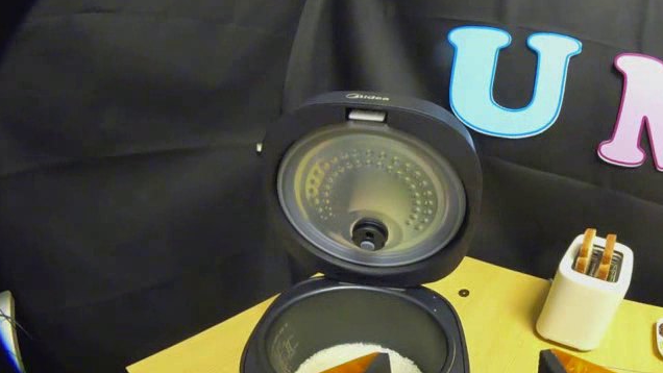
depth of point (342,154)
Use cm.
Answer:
32.4 cm
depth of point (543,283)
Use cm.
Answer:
58.2 cm
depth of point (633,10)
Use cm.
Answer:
40.9 cm
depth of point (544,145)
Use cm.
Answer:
60.7 cm
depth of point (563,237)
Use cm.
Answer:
59.7 cm
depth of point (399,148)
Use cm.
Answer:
29.5 cm
